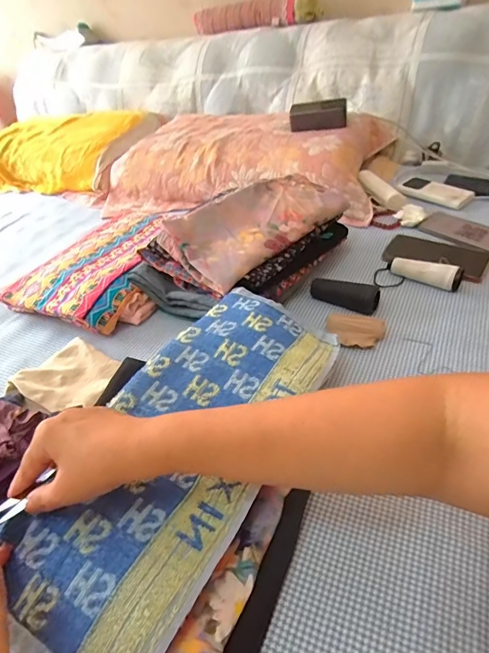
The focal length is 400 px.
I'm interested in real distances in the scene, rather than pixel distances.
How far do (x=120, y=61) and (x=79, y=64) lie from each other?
18.0 cm

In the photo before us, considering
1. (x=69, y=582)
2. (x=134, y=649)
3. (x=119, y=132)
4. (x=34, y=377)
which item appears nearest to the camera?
(x=134, y=649)

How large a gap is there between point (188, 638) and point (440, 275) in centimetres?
58.0

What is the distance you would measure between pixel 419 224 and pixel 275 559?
668mm

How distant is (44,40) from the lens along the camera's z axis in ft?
5.419

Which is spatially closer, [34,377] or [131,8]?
[34,377]

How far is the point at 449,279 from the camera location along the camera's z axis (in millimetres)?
630

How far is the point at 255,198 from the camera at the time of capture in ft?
2.229

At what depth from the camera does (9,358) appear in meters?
0.612

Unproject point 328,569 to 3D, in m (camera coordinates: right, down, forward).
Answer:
(0.077, 0.224, 0.367)

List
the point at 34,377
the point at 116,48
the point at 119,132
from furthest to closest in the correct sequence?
1. the point at 116,48
2. the point at 119,132
3. the point at 34,377

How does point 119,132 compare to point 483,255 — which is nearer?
point 483,255

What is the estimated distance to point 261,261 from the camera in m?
0.584

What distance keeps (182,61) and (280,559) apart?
1.378m

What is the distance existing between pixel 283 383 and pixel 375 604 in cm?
21.1

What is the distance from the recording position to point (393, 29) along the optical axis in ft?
3.277

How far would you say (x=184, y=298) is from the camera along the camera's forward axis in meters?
0.622

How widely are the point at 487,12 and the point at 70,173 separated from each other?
1.091 metres

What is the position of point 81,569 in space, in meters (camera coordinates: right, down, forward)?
(-0.126, 0.188, 0.309)

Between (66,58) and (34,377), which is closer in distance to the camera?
(34,377)

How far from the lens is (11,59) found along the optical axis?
69.28 inches

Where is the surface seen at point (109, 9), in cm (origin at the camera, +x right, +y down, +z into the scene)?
(-50.2, -118.1, 148.7)

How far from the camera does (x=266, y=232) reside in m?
0.611
